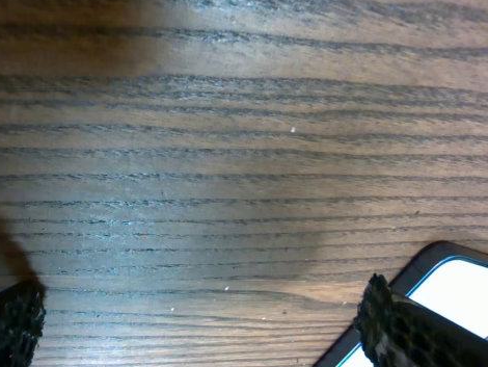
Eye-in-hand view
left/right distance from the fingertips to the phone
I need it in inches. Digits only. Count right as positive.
4.3

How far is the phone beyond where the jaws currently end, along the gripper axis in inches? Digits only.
1.3

